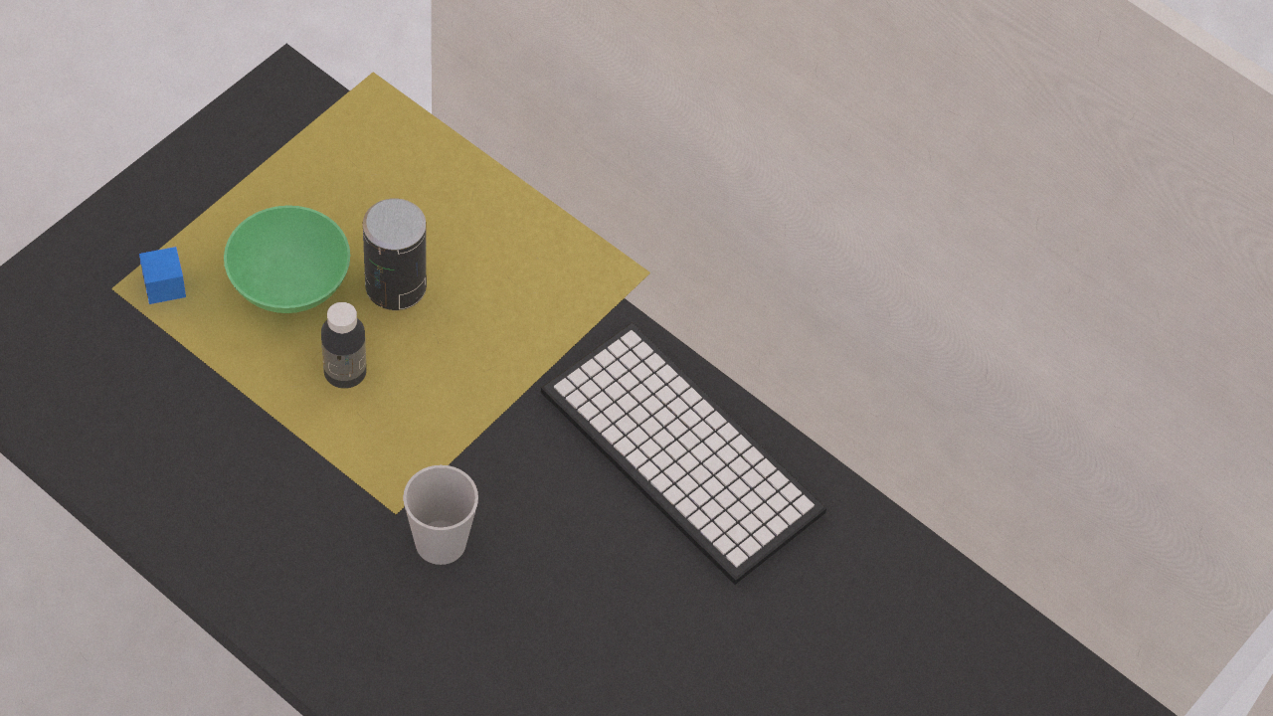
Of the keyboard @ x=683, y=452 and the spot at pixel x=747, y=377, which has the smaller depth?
keyboard @ x=683, y=452
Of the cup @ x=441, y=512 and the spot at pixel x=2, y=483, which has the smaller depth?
cup @ x=441, y=512
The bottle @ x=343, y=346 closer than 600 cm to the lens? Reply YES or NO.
YES
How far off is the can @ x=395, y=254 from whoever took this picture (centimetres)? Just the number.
266
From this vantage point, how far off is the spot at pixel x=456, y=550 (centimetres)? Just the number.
257
